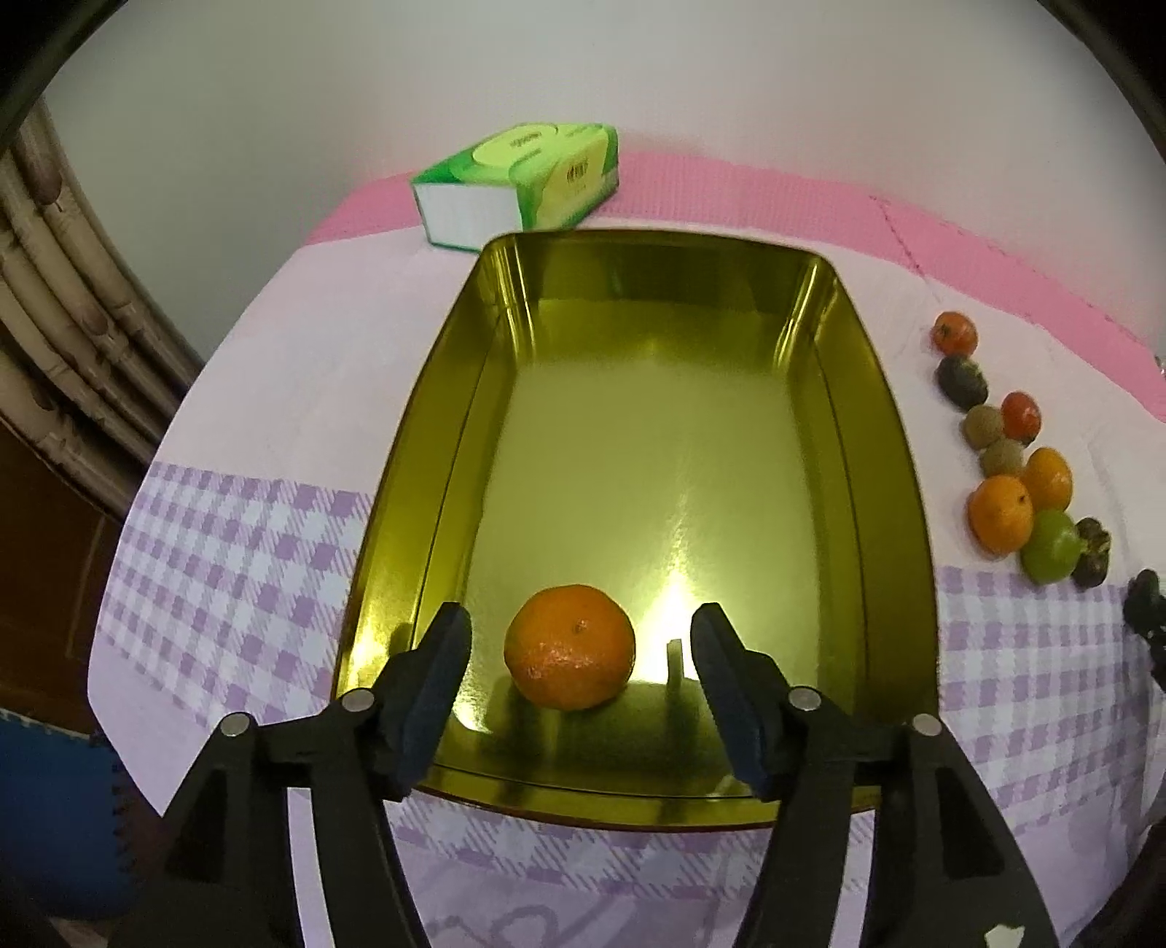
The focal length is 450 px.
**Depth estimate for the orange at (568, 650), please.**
Approximately 12.4 cm.

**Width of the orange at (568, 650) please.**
Approximately 3.9 cm.

